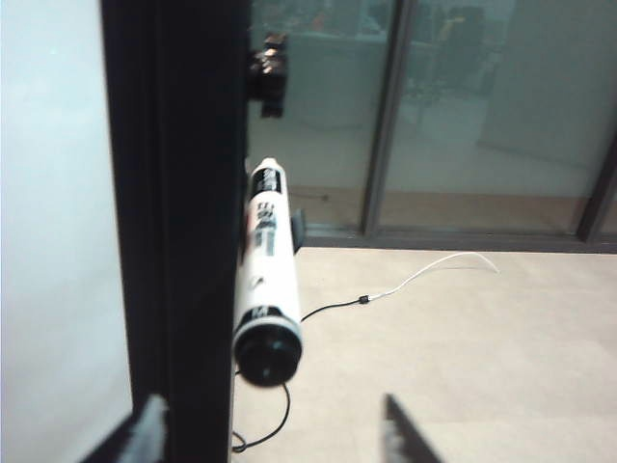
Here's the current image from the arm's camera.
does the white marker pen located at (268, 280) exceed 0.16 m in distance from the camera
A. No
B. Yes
A. No

